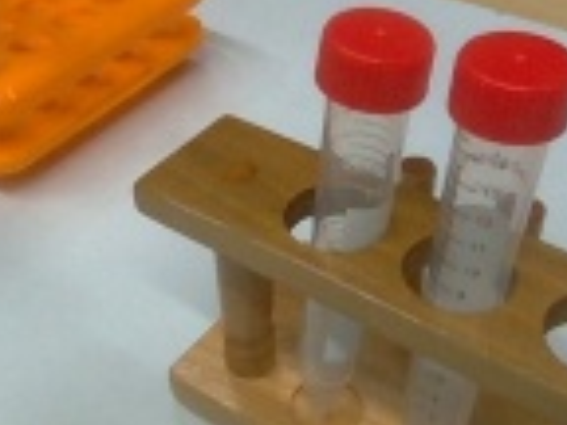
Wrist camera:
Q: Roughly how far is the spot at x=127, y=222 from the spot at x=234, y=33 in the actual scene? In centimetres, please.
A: My estimate is 13.8 cm.
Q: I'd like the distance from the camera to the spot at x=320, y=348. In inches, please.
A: Estimated at 8.2 in.
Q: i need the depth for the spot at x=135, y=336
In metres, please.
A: About 0.275 m.
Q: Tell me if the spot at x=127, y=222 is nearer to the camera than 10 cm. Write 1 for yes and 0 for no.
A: 0
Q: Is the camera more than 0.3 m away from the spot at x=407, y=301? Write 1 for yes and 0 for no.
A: 0
